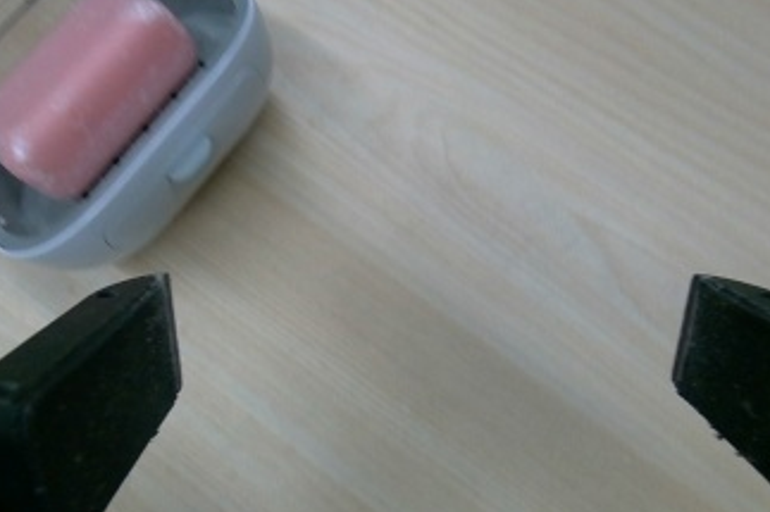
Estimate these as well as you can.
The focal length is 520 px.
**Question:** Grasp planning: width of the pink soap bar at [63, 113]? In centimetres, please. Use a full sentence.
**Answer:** A gripper closing on the pink soap bar at [63, 113] needs an opening of about 4.8 centimetres.

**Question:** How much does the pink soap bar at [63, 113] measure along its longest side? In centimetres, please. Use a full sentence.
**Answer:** The physical length of the pink soap bar at [63, 113] comes to roughly 7.4 centimetres.

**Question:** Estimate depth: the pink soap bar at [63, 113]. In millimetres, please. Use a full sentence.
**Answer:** Measured from the camera, the pink soap bar at [63, 113] is 170 millimetres away.

